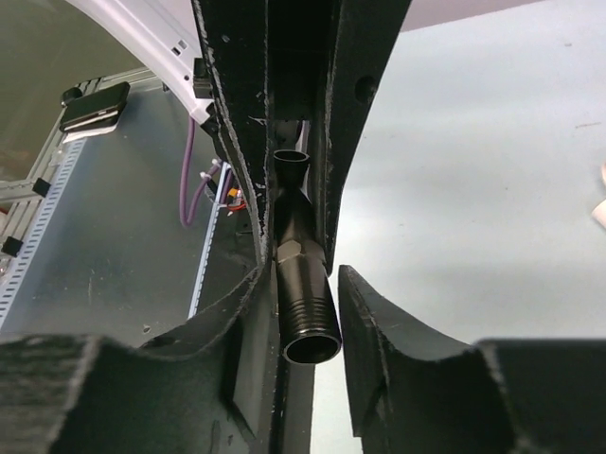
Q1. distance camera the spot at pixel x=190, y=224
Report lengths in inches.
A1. 21.2 inches

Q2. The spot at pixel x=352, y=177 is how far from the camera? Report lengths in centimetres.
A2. 49.1 centimetres

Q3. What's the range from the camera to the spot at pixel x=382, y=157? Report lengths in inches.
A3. 19.3 inches

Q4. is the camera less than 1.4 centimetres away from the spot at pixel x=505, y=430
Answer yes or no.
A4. No

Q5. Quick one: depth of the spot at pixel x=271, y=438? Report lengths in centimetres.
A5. 9.3 centimetres

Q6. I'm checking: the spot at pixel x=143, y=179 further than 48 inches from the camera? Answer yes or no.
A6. No

